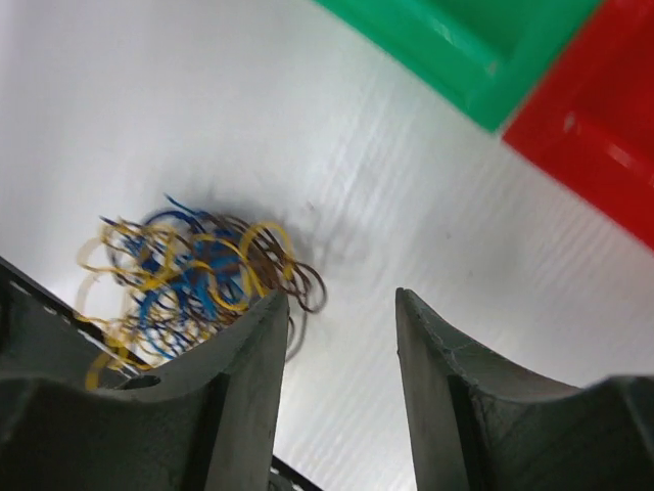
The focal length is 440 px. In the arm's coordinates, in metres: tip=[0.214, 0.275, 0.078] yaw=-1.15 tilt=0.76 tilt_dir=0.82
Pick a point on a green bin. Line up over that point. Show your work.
Green bin: at (480, 46)
Spot straight below the gripper: (393, 253)
Gap right in the picture ≈ 0.040 m
Gap up in the picture ≈ 0.082 m
Picture right, in the arm's axes = (cos(yaw), sin(yaw)) = (cos(-1.15), sin(-1.15)) = (0.408, -0.913)
Picture up, in the arm's axes = (-sin(yaw), cos(yaw)) = (0.913, 0.408)
Move = gap right * picture right + gap up * picture up = 0.040 * (0.408, -0.913) + 0.082 * (0.913, 0.408) = (0.091, -0.003) m
Target = tip + move = (0.214, 0.275) + (0.091, -0.003) = (0.305, 0.272) m
Distance to move = sqrt(0.091^2 + (-0.003)^2) = 0.091 m
Lined up to begin with (within 0.02 m)? 0.091 >= 0.02, so no
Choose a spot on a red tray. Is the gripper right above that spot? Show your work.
Red tray: at (645, 123)
Spot straight below the gripper: (393, 253)
Gap right in the picture ≈ 0.100 m
Gap up in the picture ≈ 0.058 m
Picture right, in the arm's axes = (cos(yaw), sin(yaw)) = (cos(-1.15), sin(-1.15)) = (0.408, -0.913)
Picture up, in the arm's axes = (-sin(yaw), cos(yaw)) = (0.913, 0.408)
Move = gap right * picture right + gap up * picture up = 0.100 * (0.408, -0.913) + 0.058 * (0.913, 0.408) = (0.094, -0.068) m
Target = tip + move = (0.214, 0.275) + (0.094, -0.068) = (0.308, 0.207) m
Distance to move = sqrt(0.094^2 + (-0.068)^2) = 0.116 m
Lined up (within 0.02 m)? 0.116 >= 0.02, so no
